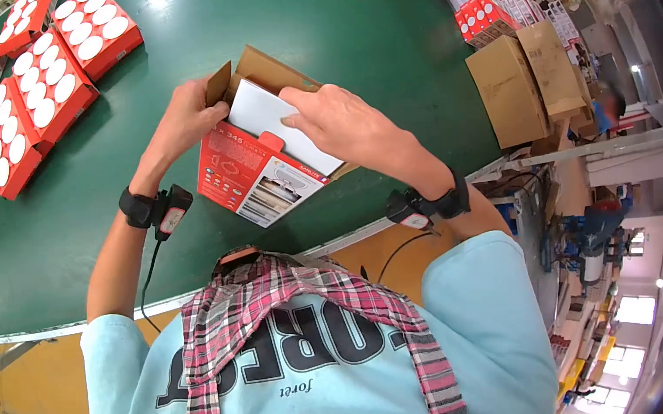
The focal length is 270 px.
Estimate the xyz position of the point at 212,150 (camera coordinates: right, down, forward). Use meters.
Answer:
(-0.175, -0.084, 0.366)

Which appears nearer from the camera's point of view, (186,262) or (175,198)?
(175,198)

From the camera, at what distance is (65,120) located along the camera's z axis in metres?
0.372

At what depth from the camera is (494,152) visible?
1.006m

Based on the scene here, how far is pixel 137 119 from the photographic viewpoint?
50.9cm

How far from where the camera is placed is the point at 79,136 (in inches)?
16.71

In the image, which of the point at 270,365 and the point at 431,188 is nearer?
the point at 270,365

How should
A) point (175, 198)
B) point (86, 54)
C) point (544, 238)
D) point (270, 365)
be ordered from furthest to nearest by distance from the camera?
point (544, 238) > point (86, 54) > point (175, 198) > point (270, 365)

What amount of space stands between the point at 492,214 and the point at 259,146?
30.8 cm

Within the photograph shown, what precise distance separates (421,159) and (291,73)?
180 mm

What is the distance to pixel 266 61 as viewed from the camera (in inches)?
10.98

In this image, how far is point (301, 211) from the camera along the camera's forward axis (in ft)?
2.151

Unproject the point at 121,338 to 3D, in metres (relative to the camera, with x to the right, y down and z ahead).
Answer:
(-0.209, 0.143, 0.188)

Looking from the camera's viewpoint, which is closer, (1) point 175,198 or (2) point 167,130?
(2) point 167,130

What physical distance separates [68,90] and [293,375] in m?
0.693

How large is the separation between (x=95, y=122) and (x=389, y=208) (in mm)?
693

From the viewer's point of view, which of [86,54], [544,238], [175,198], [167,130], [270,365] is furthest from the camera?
[544,238]

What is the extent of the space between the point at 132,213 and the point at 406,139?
28.5cm

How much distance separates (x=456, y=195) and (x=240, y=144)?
26.9 centimetres

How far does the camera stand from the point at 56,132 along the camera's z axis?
36.7 cm

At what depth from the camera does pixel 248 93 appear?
254 mm

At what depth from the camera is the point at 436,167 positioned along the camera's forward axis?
25.4cm

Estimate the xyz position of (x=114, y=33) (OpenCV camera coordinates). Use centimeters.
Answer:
(-50.8, -41.7, 38.1)
